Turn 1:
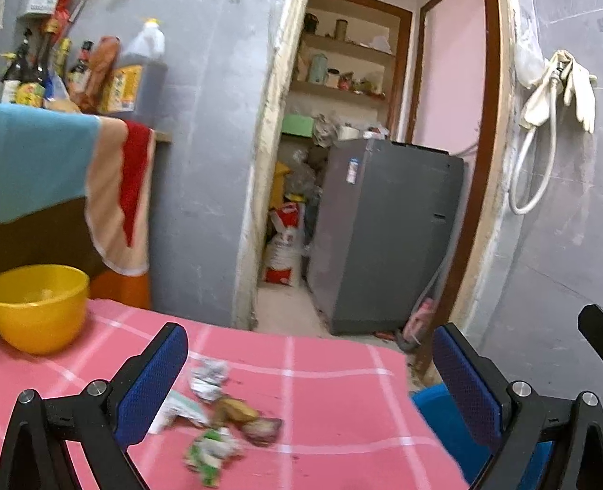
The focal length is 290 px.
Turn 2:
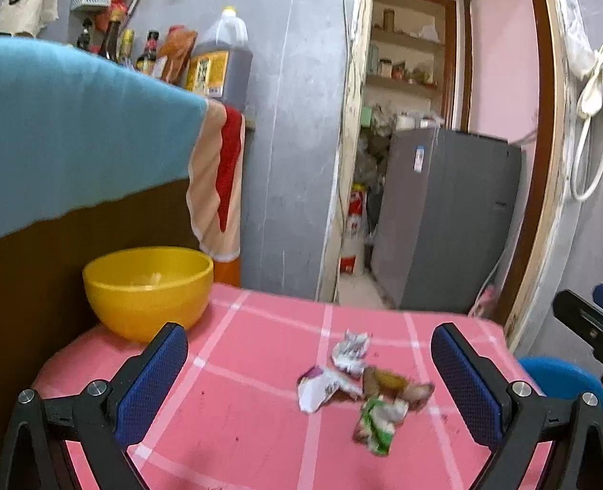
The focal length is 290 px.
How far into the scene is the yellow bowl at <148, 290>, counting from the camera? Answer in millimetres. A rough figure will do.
About 201 millimetres
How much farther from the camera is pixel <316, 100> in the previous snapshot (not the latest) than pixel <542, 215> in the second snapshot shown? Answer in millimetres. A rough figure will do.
1107 millimetres
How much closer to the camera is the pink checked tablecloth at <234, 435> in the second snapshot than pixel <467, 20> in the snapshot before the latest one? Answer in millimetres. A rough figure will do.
825 millimetres
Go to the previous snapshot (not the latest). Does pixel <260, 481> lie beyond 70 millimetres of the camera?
Yes
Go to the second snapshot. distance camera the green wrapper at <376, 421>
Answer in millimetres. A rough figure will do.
About 172 millimetres
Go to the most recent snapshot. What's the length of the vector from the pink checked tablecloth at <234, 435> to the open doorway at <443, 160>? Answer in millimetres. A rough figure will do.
About 1094 millimetres
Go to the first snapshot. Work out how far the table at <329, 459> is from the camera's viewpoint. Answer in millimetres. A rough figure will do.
About 187 millimetres
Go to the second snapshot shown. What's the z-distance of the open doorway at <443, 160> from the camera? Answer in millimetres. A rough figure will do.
About 976 millimetres
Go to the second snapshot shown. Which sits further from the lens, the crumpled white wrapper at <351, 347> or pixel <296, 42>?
Pixel <296, 42>
